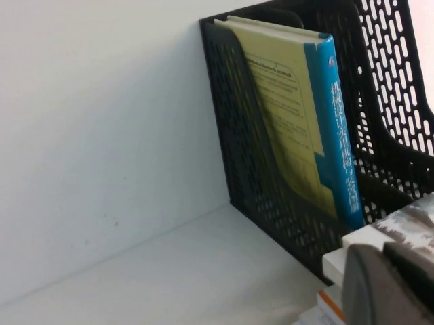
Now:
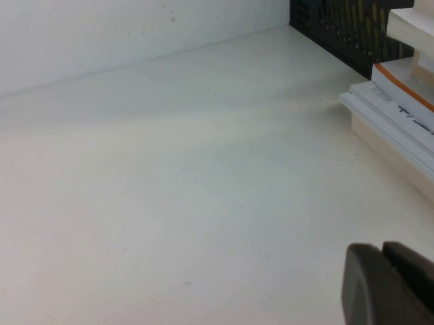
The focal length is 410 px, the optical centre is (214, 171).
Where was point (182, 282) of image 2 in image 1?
out of view
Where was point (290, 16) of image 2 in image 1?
[230, 195]
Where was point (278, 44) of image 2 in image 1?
[222, 230]
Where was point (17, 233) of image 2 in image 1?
out of view
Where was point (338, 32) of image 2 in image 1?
[277, 223]
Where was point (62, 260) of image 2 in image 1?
out of view
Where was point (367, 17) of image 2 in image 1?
[302, 220]
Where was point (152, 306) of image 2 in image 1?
out of view
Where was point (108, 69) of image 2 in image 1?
[51, 286]
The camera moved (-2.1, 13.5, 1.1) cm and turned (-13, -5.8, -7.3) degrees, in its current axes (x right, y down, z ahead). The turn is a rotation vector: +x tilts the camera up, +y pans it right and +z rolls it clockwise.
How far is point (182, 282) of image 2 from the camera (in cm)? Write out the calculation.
Same point in image 1: out of view, so can't triangulate
Depth by eye ≈ 28.7 cm
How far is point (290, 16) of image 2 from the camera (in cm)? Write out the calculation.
Same point in image 1: (230, 195)
Lens distortion: small
Without the rotation = (230, 195) rotated by (13, 5.8, 7.3) degrees = (275, 106)
Shift in y = 106 - 16 = 90 px
Pixels from centre = 106 - 171 = -65 px
Depth = (focal length · move down - pixels from centre · move ahead) / shift = (410 · 13.5 - (-65) · 1.1) / 90 = (5535 - (-71.5)) / 90 = 5606.5 / 90 = 62.3 cm
